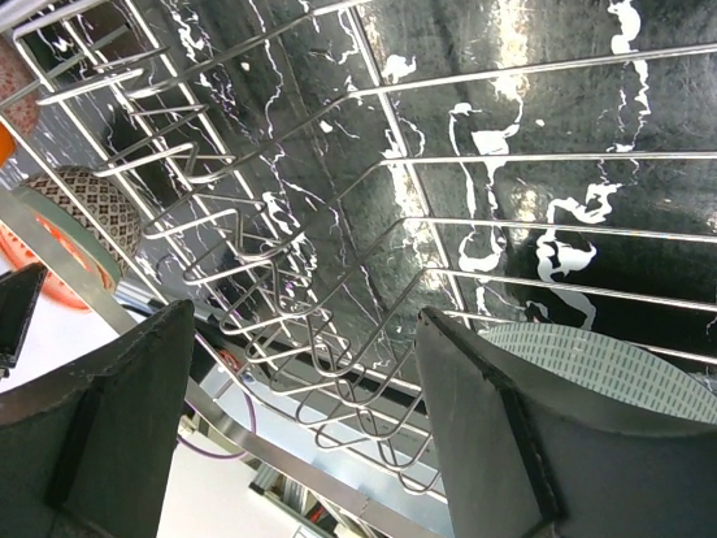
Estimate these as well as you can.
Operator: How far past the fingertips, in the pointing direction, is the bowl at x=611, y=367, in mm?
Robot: 6 millimeters from the fingertips.
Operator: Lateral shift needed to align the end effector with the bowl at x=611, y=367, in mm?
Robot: 117 millimeters to the right or so.
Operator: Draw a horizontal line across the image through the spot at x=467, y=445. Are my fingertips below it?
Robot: No.
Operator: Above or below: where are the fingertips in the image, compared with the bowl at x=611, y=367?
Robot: The fingertips appear above the bowl at x=611, y=367 in the image.
